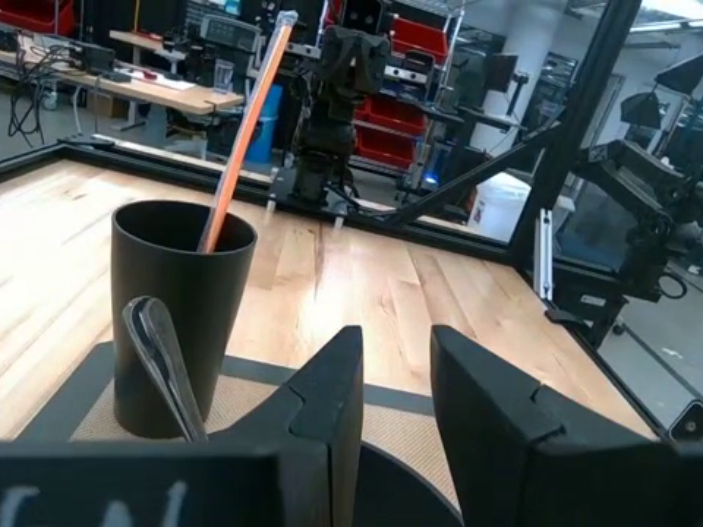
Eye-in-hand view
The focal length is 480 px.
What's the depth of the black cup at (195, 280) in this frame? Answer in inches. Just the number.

9.6

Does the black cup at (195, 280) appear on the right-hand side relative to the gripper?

no

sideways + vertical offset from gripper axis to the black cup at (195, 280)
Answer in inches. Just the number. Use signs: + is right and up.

-3.7, -1.3

